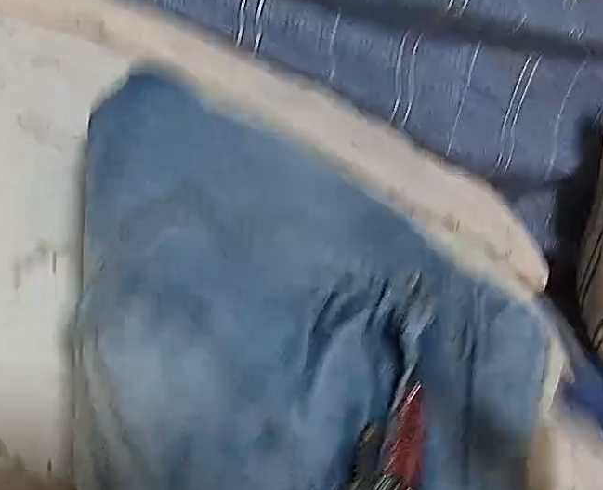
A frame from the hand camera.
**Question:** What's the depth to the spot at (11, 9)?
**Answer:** 295 millimeters

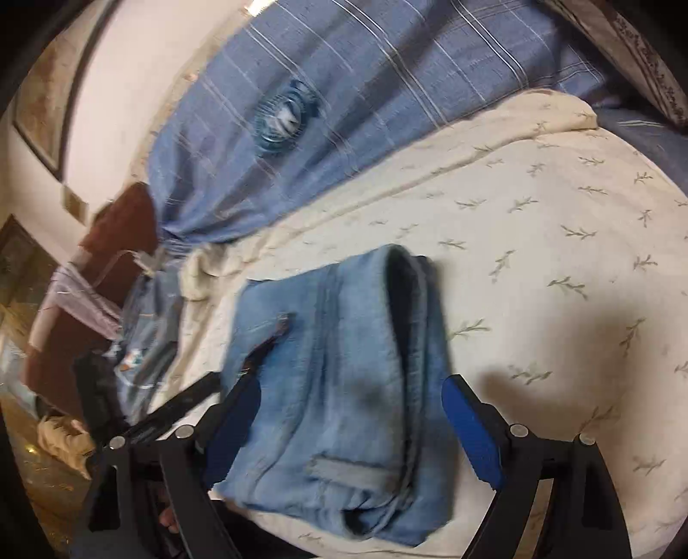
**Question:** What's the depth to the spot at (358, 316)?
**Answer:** 160 millimeters

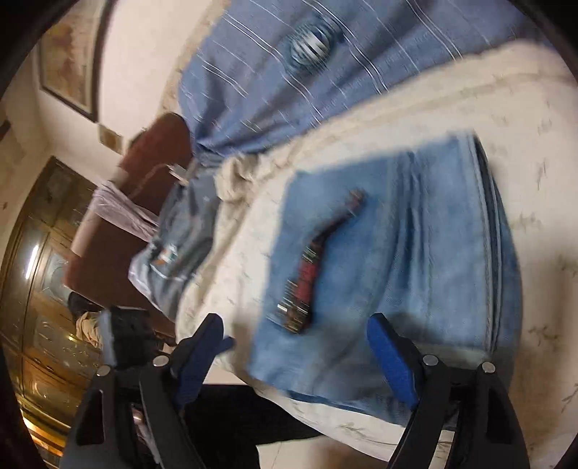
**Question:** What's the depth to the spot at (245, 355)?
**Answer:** 262 millimeters

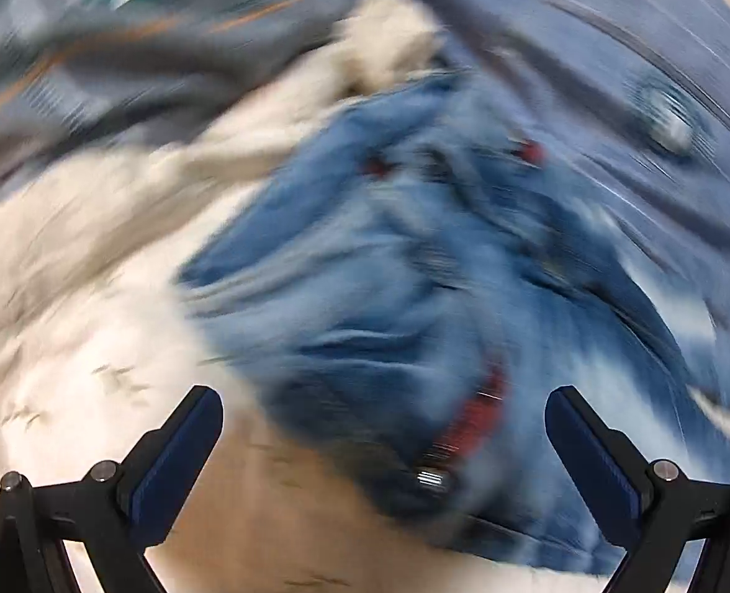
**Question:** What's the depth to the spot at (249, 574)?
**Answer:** 114 millimeters

